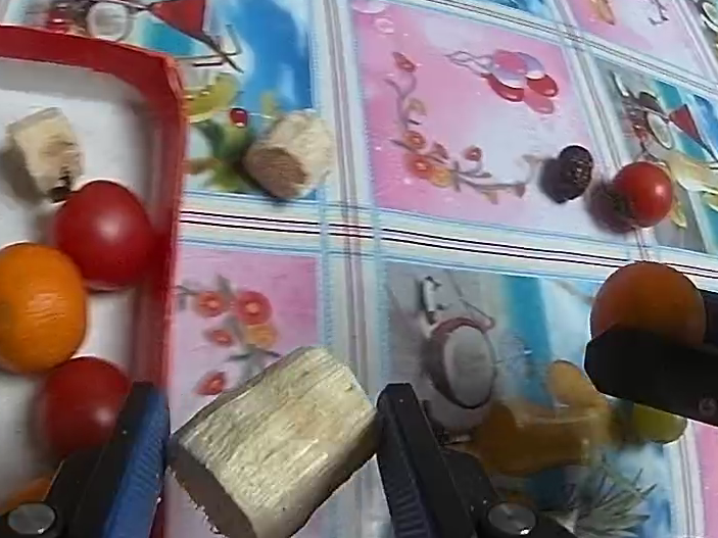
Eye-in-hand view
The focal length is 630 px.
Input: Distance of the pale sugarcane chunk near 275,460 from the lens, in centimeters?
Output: 10.4 centimeters
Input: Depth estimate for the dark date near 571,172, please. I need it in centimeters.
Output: 24.6 centimeters
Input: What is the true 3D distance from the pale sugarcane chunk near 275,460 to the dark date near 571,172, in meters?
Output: 0.201 meters
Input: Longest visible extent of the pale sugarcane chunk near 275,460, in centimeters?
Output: 3.8 centimeters
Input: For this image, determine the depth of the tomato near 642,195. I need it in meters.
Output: 0.240 meters
